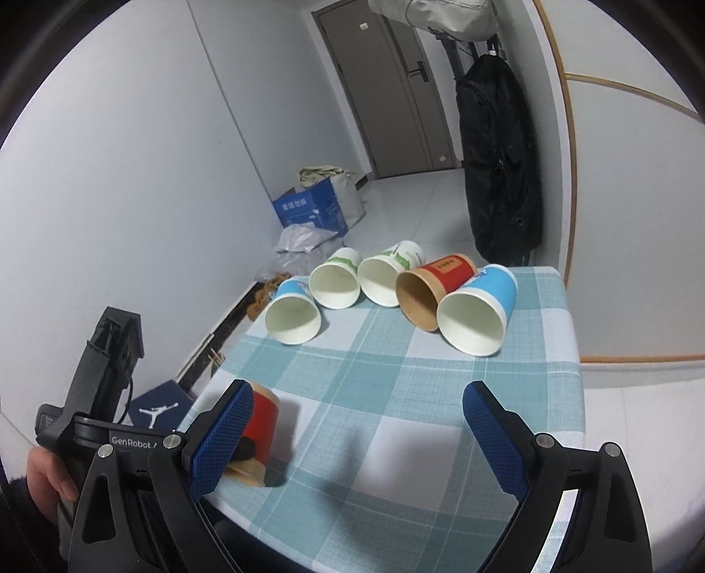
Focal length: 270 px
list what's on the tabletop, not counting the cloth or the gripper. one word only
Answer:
Cups
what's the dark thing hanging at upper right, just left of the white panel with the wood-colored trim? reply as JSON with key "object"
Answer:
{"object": "black bag"}
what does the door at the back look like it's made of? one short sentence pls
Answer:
It looks like painted metal or wood with a smooth grey finish.
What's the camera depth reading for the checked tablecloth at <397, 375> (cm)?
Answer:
approx. 26.7 centimetres
